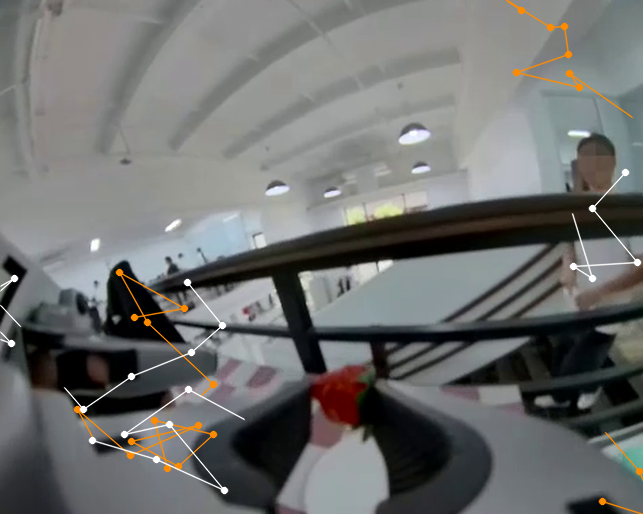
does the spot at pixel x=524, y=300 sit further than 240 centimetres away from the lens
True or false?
False.
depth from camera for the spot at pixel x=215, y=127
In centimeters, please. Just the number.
381
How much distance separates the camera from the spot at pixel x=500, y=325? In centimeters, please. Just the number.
27
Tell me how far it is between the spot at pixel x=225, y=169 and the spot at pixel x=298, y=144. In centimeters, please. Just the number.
208
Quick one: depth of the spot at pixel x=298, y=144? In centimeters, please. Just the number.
530
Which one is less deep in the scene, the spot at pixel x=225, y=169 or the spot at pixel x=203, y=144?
spot at pixel x=203, y=144
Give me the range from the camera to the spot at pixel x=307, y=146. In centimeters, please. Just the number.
540
